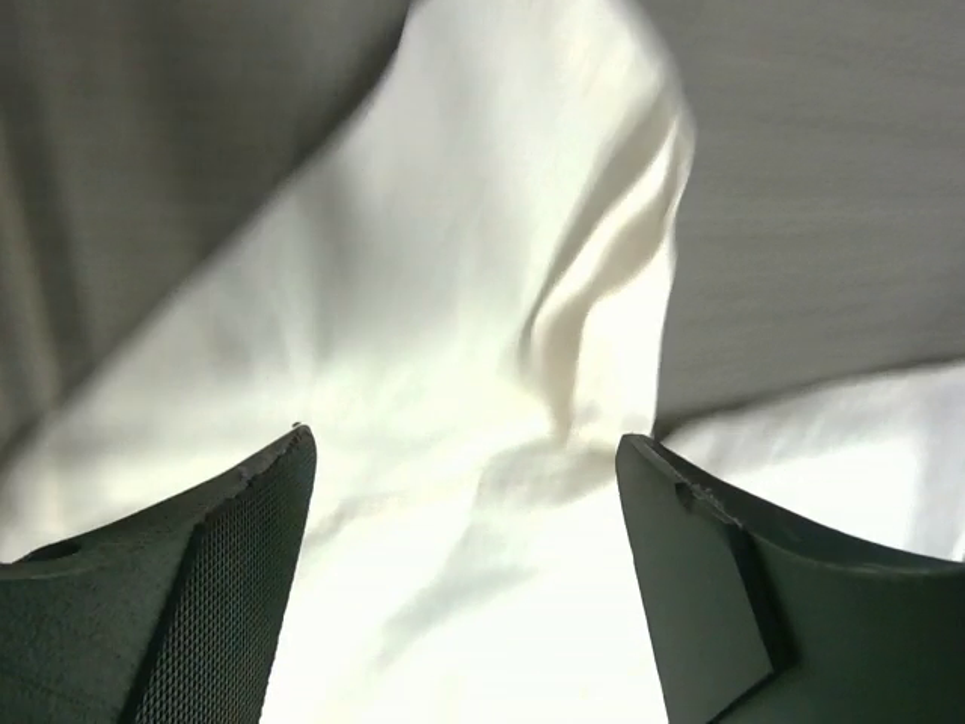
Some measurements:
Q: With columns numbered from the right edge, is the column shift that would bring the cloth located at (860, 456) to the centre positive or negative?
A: positive
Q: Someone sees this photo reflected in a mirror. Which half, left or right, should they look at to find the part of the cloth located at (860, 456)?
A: left
